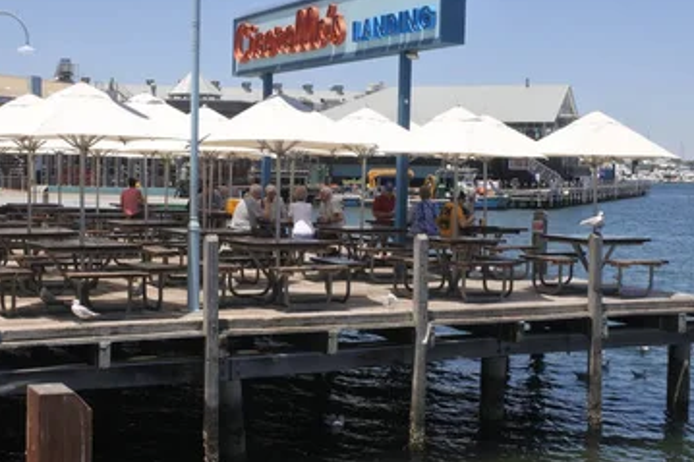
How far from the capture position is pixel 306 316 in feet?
44.1

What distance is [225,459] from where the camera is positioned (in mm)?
13597

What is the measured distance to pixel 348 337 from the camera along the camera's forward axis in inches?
887

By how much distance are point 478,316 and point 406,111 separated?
7.10 metres

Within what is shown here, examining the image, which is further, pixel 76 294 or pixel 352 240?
pixel 352 240

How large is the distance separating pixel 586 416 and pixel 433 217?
3925mm

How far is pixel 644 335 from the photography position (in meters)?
16.6

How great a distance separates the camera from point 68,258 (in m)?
14.4

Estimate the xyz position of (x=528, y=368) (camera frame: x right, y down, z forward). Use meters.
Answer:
(3.60, 2.72, 22.27)

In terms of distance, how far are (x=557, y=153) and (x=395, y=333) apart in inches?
162

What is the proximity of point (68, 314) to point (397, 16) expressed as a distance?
10.6m

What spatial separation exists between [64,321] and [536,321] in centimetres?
690

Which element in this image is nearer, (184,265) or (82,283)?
(82,283)

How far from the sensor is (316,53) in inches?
985

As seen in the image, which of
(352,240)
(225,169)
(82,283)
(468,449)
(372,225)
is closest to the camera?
(82,283)

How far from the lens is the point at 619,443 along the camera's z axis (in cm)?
1659

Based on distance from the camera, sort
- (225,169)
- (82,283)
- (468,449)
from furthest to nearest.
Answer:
1. (225,169)
2. (468,449)
3. (82,283)

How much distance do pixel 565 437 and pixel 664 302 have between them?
246 centimetres

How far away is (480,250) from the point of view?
691 inches

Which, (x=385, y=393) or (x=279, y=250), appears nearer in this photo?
(x=279, y=250)

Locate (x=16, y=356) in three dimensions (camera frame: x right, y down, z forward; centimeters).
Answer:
(-481, 183, 1594)

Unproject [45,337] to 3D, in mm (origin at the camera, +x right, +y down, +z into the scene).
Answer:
(-3223, 1138, 11718)

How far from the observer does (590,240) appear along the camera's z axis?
49.9 feet
